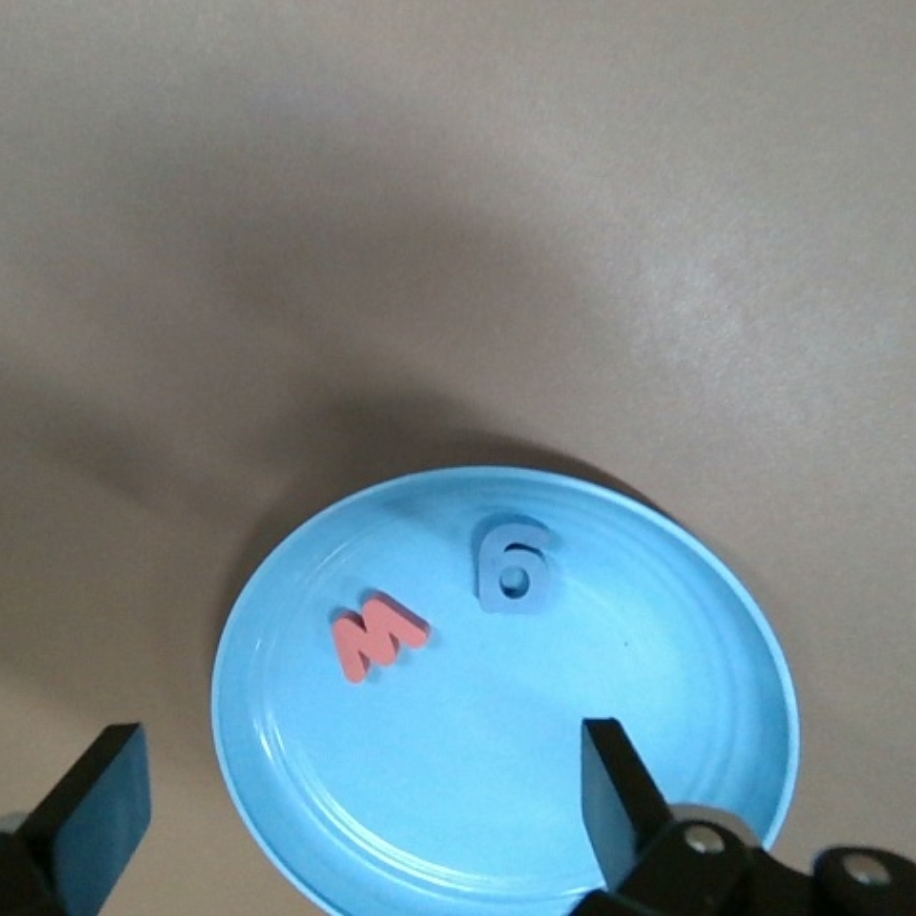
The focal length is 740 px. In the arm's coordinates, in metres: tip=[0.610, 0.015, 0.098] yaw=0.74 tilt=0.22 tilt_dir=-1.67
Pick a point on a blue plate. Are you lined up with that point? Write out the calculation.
Blue plate: at (678, 651)
Where the gripper would land: (425, 562)
Gap right in the image ≈ 0.088 m
Gap up in the image ≈ -0.029 m
Image right, in the arm's axes = (cos(yaw), sin(yaw)) = (cos(0.74), sin(0.74)) = (0.738, 0.674)
Image up, in the arm's axes = (-sin(yaw), cos(yaw)) = (-0.674, 0.738)
Move = gap right × image right + gap up × image up = 0.088 × (0.738, 0.674) + (-0.029) × (-0.674, 0.738) = (0.084, 0.038) m
Goal = tip + move = (0.610, 0.015) + (0.084, 0.038) = (0.694, 0.053) m
Distance to move = √(0.084² + 0.038²) = 0.092 m
Lined up (within 0.02 m)? 0.092 ≥ 0.02, so no
